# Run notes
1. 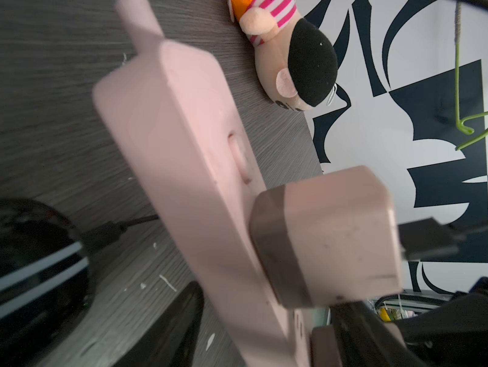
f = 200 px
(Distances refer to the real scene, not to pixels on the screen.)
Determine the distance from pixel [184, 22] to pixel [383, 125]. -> ~41.8 centimeters
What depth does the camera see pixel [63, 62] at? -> ~11.4 centimeters
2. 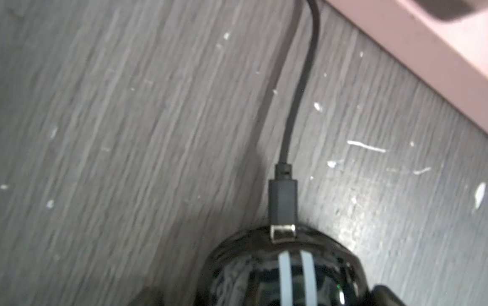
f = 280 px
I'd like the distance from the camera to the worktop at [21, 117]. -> ~9.3 centimeters
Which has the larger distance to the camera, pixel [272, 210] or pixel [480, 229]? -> pixel [480, 229]
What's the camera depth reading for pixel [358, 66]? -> ~10.7 centimeters
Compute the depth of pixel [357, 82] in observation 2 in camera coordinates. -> ~10.7 centimeters
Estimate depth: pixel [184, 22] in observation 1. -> ~18.6 centimeters
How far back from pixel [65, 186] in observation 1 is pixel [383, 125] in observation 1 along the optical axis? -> ~30.2 centimeters
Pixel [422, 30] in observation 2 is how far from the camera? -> ~8.5 centimeters
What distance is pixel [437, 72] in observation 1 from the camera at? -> ~33.0 centimeters
